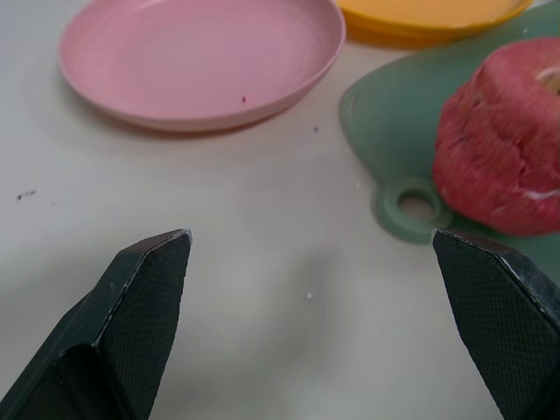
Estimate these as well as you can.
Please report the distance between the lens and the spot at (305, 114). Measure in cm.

approx. 22.1 cm

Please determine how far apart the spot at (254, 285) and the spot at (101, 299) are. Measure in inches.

approx. 3.6 in

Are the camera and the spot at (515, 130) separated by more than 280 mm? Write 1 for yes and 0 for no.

0

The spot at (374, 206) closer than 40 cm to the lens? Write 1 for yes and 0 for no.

1

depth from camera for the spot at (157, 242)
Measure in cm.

approx. 8.1 cm

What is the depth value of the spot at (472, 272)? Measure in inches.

approx. 3.2 in

